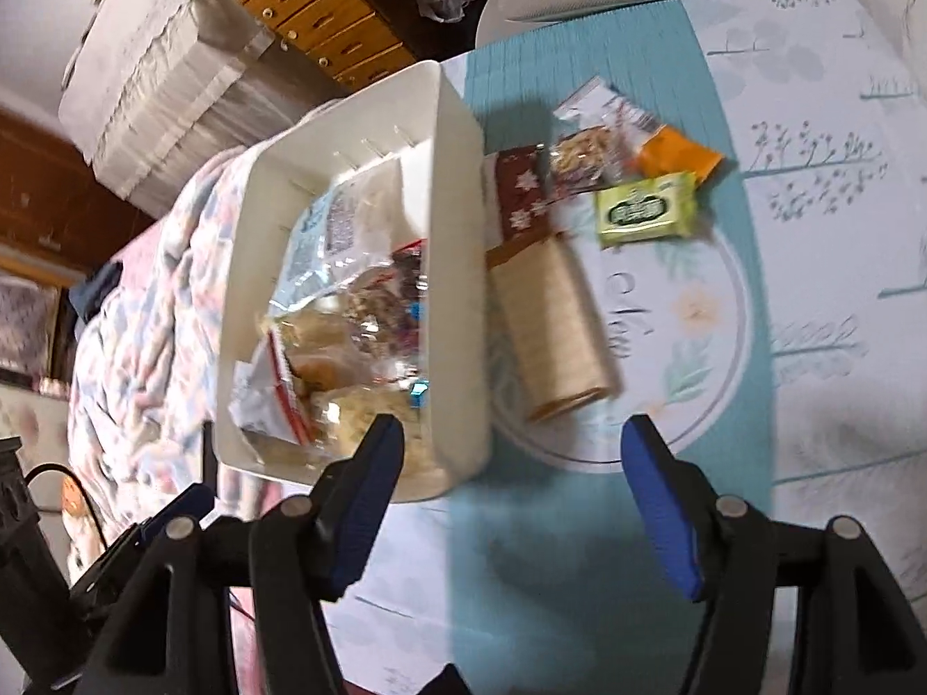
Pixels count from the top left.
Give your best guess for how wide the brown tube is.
I'd estimate 6.2cm.
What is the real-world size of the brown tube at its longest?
About 11.4cm.
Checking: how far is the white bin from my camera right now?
The camera is 28.2cm from the white bin.
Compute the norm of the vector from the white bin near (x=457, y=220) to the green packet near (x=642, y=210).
About 12.2cm, straight-line.
